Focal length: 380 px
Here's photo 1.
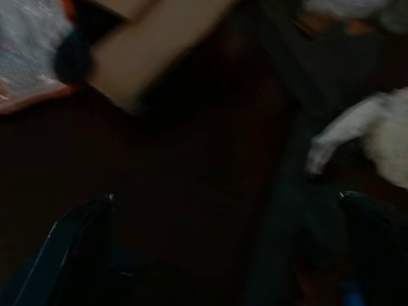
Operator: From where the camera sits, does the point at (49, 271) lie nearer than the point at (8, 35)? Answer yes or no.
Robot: Yes.
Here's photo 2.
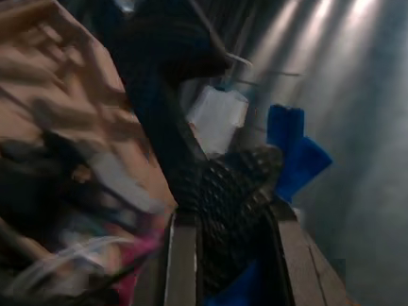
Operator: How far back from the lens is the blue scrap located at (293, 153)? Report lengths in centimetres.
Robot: 10.9 centimetres.
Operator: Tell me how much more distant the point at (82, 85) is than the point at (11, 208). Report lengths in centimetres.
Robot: 20.4 centimetres.
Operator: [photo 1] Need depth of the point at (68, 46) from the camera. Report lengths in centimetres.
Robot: 18.4 centimetres.
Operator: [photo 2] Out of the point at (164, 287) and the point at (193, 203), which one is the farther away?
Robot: The point at (193, 203).
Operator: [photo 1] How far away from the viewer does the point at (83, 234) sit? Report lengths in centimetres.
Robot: 7.7 centimetres.
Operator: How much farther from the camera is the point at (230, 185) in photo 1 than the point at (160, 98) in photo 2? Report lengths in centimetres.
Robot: 7.5 centimetres.
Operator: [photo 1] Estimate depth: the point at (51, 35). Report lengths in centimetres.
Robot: 18.5 centimetres.
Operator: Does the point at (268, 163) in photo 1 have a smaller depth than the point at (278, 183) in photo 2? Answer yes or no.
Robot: No.
